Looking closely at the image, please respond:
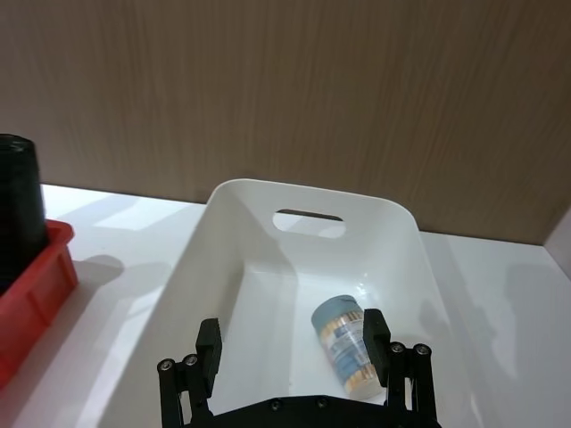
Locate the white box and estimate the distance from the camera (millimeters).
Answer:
(393, 215), 358 millimeters

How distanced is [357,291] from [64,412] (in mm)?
295

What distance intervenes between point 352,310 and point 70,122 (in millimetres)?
427

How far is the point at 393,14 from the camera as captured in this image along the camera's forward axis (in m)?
0.357

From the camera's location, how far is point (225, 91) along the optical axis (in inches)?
16.54

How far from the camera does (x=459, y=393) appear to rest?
21.6 cm

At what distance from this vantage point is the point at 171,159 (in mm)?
482

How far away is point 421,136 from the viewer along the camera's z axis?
1.425ft

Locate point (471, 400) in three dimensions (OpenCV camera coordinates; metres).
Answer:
(0.110, 0.109, 0.203)

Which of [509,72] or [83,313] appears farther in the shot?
[509,72]

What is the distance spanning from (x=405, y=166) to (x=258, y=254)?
225 mm

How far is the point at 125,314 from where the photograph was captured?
354 mm

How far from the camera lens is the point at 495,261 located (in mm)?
482

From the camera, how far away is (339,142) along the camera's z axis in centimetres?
44.9

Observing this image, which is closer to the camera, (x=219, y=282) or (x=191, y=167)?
(x=219, y=282)

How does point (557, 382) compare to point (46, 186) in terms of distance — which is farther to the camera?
point (46, 186)

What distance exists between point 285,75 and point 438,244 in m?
0.315

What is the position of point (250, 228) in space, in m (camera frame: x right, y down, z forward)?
(-0.037, 0.016, 0.389)
